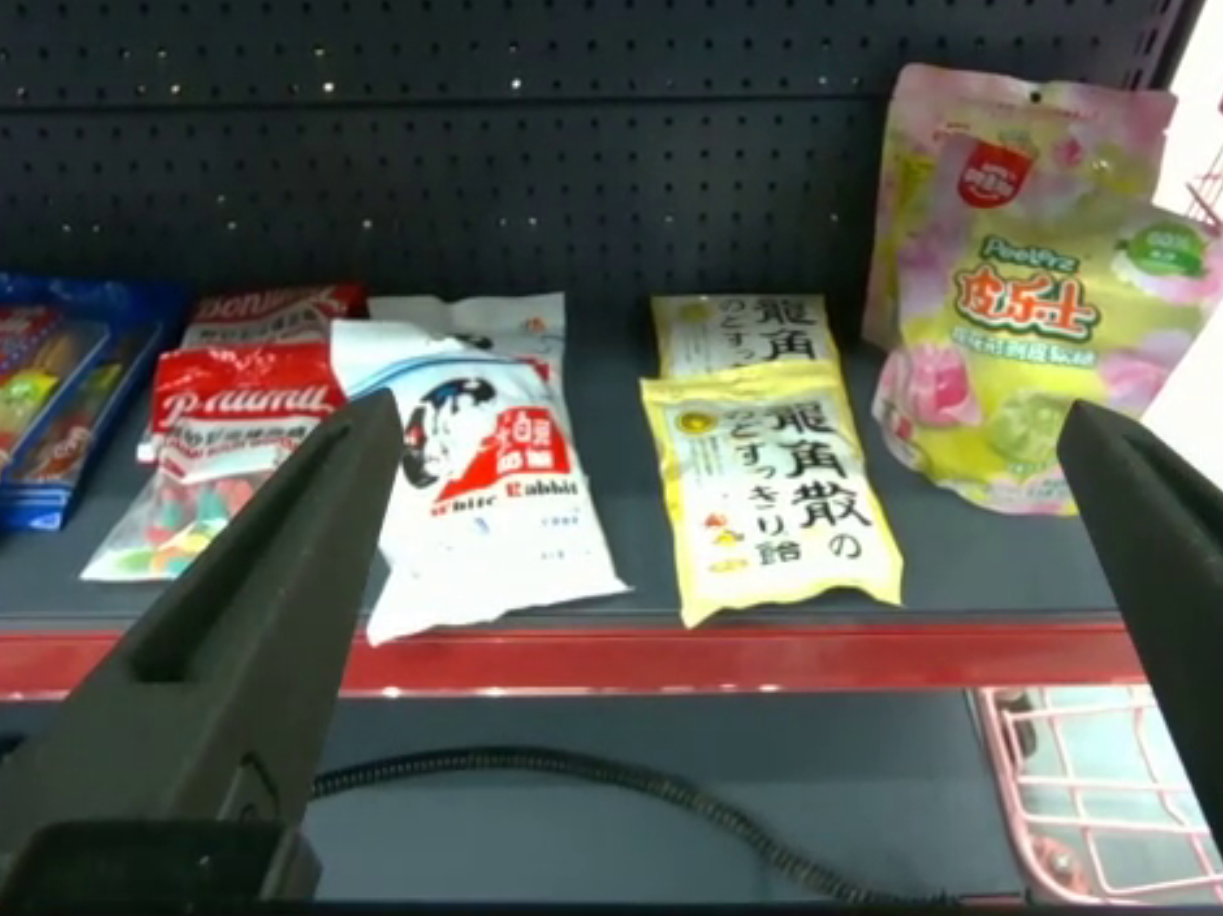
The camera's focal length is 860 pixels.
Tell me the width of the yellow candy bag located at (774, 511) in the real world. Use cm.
roughly 11.5 cm
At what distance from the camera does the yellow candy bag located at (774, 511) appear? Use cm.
The camera is 47.3 cm from the yellow candy bag located at (774, 511).
